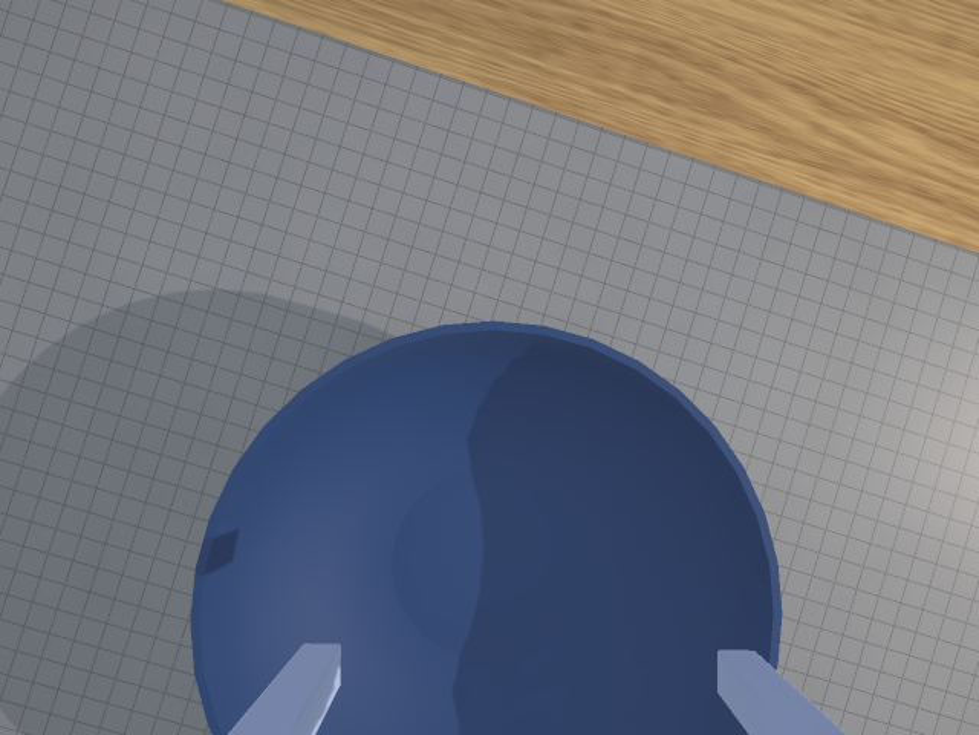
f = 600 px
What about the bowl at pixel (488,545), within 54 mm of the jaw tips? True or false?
False.
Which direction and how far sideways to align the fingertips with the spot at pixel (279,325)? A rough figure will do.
Left by 99 mm.
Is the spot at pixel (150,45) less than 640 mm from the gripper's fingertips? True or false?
True.
